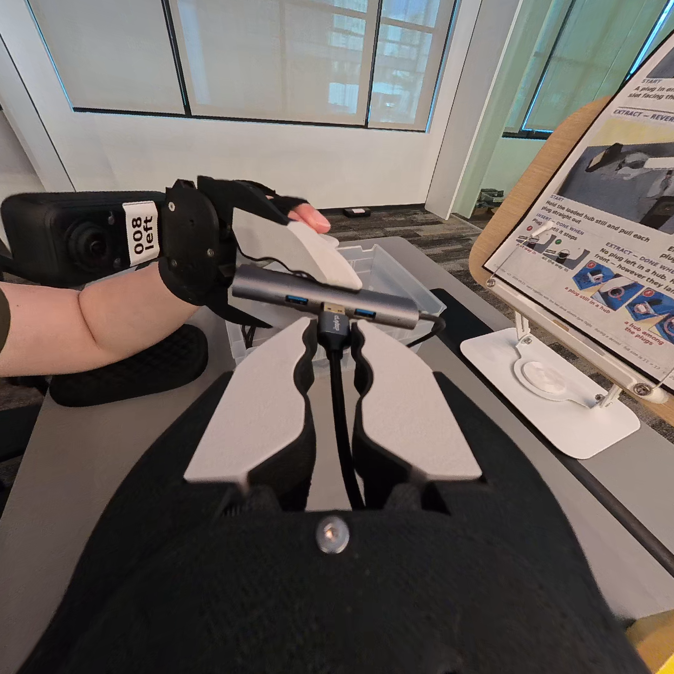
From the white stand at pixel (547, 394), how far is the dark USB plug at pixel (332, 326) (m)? 0.43 m
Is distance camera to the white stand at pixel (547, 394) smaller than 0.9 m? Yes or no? yes
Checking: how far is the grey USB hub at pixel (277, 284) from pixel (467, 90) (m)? 3.62 m
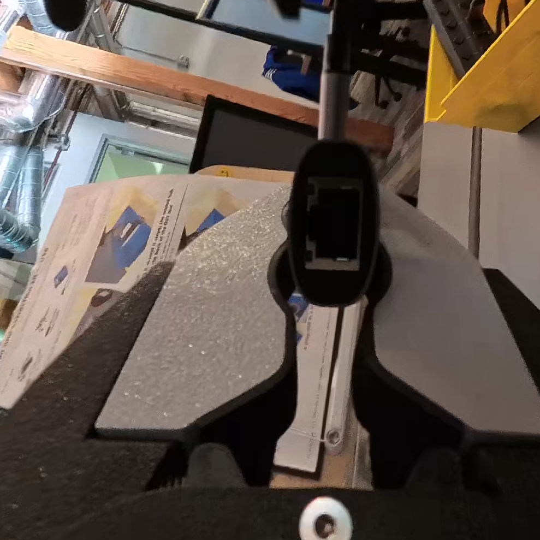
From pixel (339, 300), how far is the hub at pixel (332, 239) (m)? 0.01 m
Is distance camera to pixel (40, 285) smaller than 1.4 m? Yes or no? yes
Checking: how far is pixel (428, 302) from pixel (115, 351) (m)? 0.06 m
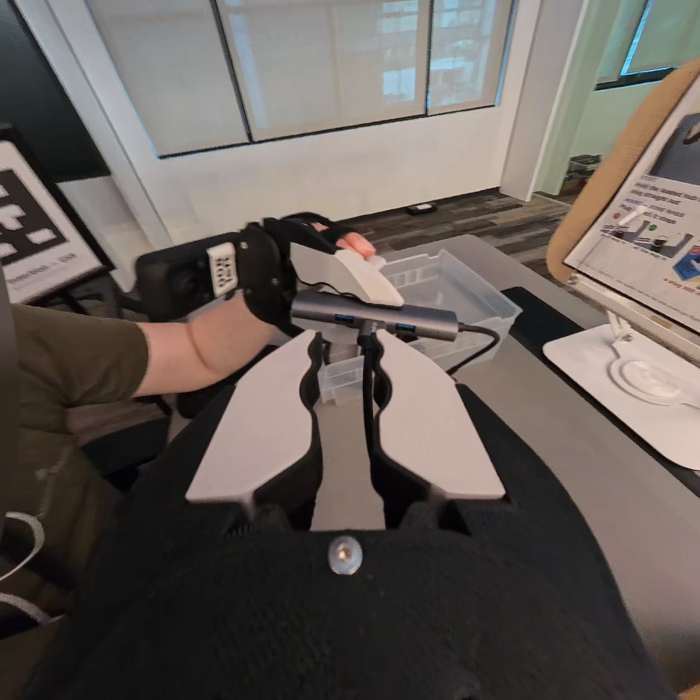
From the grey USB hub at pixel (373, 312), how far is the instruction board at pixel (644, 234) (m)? 0.35 m
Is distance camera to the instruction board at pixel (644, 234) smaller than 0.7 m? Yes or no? yes
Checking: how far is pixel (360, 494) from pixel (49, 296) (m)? 0.84 m
